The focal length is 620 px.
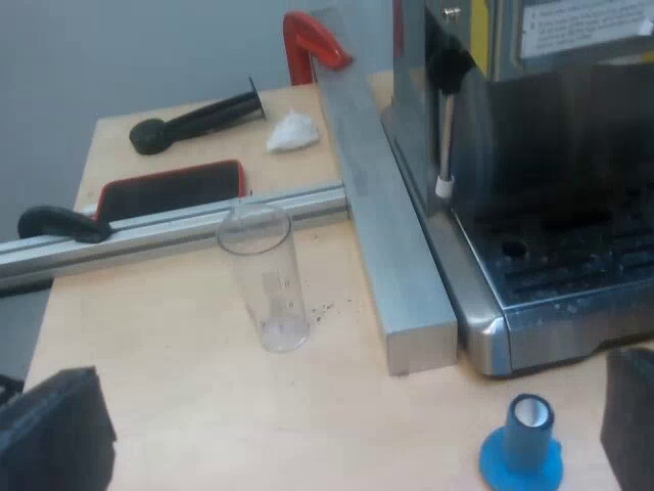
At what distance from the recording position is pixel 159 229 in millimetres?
568

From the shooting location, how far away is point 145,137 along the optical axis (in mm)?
695

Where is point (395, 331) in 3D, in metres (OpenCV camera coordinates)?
(0.041, 0.048, 0.423)

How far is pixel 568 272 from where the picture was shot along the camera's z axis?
0.43 metres

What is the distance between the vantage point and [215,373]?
0.48 m

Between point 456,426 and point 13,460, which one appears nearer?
point 13,460

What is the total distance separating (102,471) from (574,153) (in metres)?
0.45

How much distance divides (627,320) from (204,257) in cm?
35.6

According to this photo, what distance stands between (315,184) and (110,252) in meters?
0.20

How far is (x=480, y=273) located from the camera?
1.463 ft

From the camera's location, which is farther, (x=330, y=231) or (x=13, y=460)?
(x=330, y=231)

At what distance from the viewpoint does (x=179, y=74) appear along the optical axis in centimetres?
101.8

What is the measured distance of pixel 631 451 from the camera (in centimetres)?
10.9

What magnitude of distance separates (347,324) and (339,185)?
0.15 m

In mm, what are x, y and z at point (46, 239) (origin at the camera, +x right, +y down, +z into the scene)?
(-268, -20, 580)

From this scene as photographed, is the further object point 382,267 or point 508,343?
point 382,267

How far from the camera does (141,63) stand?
99.9 centimetres

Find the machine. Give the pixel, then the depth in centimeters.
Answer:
[511,153], 47.1 centimeters
